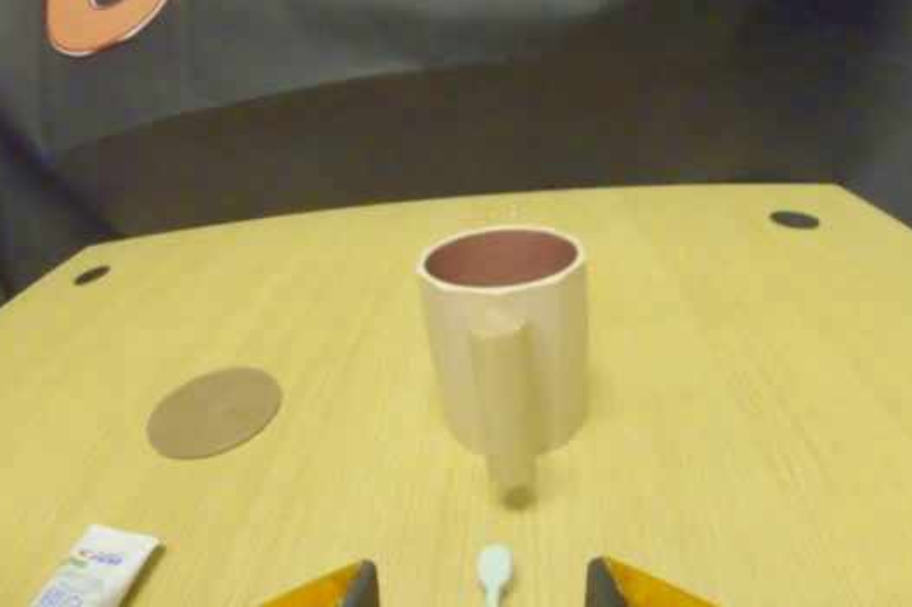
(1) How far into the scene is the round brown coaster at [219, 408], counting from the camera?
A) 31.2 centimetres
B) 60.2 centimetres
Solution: A) 31.2 centimetres
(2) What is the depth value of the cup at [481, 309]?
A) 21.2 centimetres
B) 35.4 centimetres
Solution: A) 21.2 centimetres
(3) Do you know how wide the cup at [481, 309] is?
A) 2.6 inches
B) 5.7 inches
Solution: A) 2.6 inches
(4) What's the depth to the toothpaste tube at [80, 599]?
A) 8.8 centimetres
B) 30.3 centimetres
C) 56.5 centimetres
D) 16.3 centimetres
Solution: D) 16.3 centimetres
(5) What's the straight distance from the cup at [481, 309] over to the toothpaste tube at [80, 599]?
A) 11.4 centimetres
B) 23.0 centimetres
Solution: B) 23.0 centimetres
